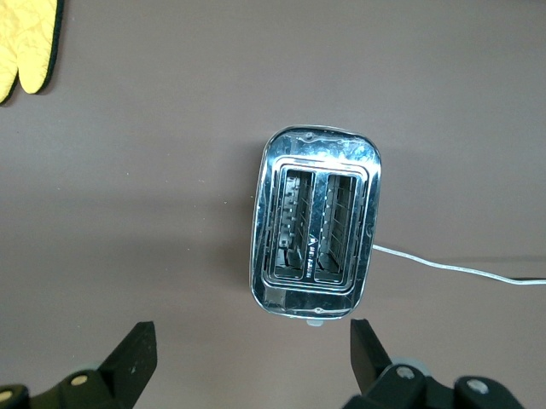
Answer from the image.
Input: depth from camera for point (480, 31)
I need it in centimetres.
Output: Around 55.9 centimetres.
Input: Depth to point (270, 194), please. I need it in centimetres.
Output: Roughly 41.1 centimetres from the viewpoint.
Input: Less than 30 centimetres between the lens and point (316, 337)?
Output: no
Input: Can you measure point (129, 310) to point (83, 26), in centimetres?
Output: roughly 50.8 centimetres
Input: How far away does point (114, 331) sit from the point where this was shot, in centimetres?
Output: Approximately 61.8 centimetres.
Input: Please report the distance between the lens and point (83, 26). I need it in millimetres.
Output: The camera is 558 millimetres from point (83, 26).
